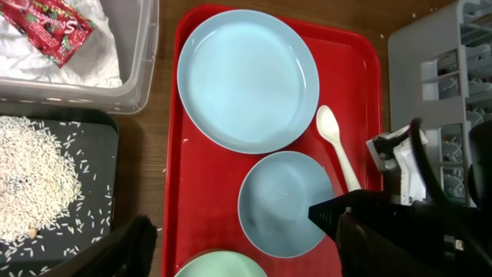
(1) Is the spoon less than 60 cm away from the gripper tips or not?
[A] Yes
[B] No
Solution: A
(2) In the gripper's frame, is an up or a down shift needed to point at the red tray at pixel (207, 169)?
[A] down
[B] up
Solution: A
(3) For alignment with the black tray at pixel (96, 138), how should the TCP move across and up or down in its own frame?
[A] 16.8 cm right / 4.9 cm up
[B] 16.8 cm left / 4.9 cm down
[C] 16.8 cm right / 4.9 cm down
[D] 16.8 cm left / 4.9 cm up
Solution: B
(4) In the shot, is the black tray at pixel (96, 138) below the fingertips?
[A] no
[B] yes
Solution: A
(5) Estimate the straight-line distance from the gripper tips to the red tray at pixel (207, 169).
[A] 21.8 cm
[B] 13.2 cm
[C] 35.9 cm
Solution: A
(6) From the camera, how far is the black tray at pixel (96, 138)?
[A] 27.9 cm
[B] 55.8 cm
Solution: A
